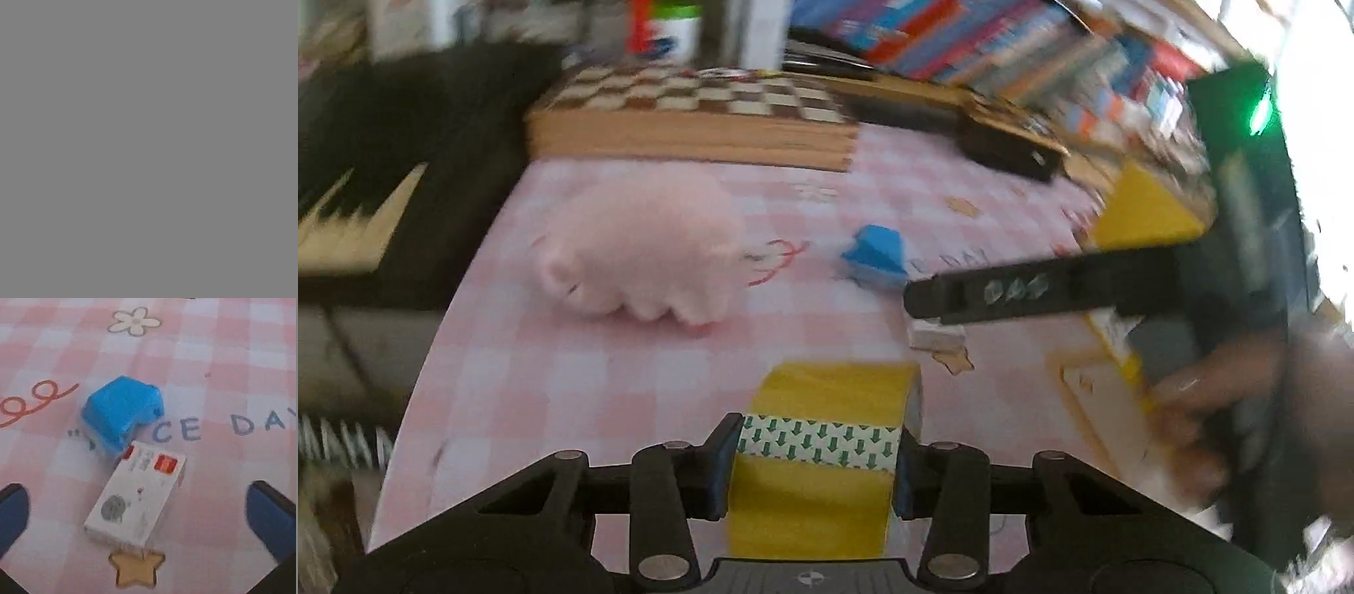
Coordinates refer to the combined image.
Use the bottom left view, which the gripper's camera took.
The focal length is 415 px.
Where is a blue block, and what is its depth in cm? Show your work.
Location: (121, 412)
Edge pixels: (91, 438), (149, 384)
Size in pixels = sqrt((149 - 91)**2 + (438 - 384)**2) = 79 px
Actual size ~ 4.5 cm
Depth = focal length * actual size / size in pixels = 415 * 4.5 / 79 = 23.6 cm
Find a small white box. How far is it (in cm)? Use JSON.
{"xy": [138, 502], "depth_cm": 19.1}
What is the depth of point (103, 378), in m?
0.28
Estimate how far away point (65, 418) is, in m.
0.25
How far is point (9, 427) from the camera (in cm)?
24.9
